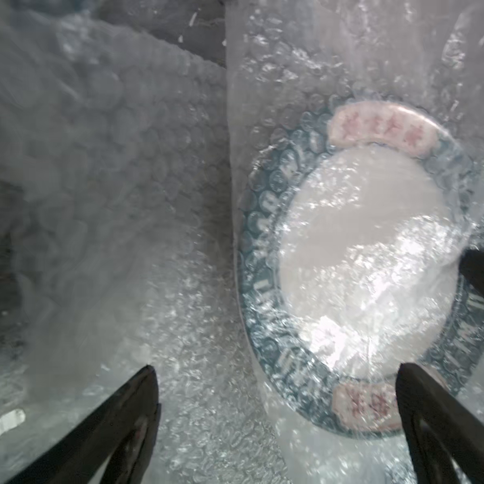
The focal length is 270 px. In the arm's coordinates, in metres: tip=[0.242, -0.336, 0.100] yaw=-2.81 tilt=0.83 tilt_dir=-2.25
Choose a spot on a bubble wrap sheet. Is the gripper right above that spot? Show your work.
Bubble wrap sheet: pixel (382, 142)
Going straight down, the gripper lands at: (187, 326)
Gap right in the image ~ 0.094 m
Gap up in the image ~ 0.099 m
Image right, in the arm's axes = (cos(yaw), sin(yaw)) = (cos(-2.81), sin(-2.81)) = (-0.946, -0.326)
Image up, in the arm's axes = (-sin(yaw), cos(yaw)) = (0.326, -0.946)
Move = gap right * image right + gap up * image up = 0.094 * (-0.946, -0.326) + 0.099 * (0.326, -0.946) = (-0.057, -0.124) m
New position = tip + move = (0.242, -0.336) + (-0.057, -0.124) = (0.185, -0.460) m
Distance to move = sqrt((-0.057)**2 + (-0.124)**2) = 0.136 m
Lined up (within 0.02 m)? 0.136 >= 0.02, so no
